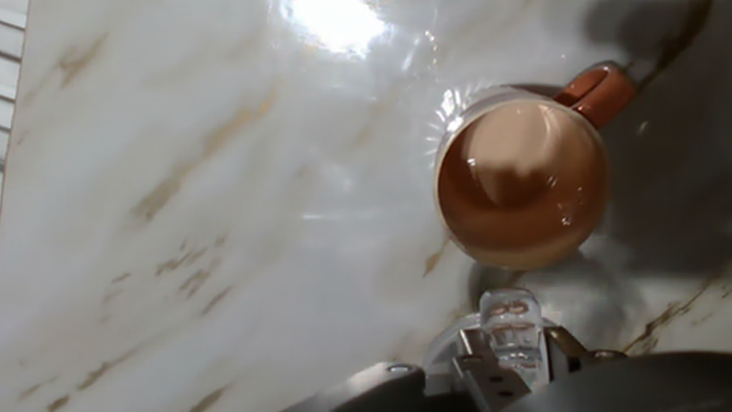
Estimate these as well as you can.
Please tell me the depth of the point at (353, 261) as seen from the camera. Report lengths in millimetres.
449

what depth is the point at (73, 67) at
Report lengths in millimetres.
436

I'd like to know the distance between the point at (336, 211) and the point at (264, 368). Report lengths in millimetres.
121

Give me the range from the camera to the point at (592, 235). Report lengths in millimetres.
429

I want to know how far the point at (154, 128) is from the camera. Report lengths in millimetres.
440

